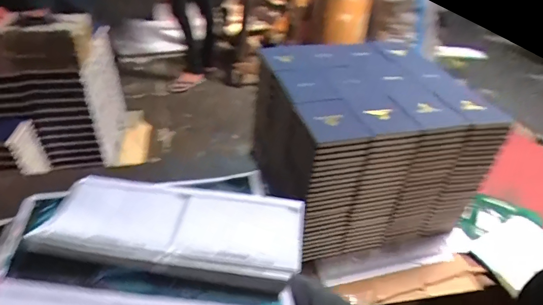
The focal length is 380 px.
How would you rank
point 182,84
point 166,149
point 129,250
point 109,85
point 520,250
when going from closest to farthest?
point 129,250
point 520,250
point 109,85
point 166,149
point 182,84

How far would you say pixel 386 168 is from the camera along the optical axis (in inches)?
43.45

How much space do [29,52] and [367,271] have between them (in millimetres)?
1326

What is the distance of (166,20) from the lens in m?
2.69

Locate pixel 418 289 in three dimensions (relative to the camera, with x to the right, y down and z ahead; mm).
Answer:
(456, 424, 1188)

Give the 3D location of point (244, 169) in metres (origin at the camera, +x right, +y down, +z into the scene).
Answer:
(-0.132, 0.085, 1.857)

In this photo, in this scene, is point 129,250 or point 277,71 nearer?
point 129,250

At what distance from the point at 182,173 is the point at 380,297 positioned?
3.667ft

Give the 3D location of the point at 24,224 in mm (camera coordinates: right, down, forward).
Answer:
(-309, 90, 478)

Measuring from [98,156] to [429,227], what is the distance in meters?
1.32

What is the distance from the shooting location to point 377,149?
3.395 ft

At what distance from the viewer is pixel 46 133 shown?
1.45 meters

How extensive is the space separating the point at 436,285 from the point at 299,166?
1.864 ft

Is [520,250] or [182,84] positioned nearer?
[520,250]

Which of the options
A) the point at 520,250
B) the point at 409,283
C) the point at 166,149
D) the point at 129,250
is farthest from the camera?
the point at 166,149

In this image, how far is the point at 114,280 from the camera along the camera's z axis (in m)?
0.44

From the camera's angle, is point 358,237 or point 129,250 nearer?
point 129,250

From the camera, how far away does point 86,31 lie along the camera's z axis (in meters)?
1.40

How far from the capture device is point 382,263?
1.25 metres

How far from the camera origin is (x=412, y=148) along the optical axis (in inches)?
42.39

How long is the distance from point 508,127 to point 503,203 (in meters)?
0.48

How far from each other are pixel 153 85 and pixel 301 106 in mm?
1608

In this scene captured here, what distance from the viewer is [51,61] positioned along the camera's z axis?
51.78 inches
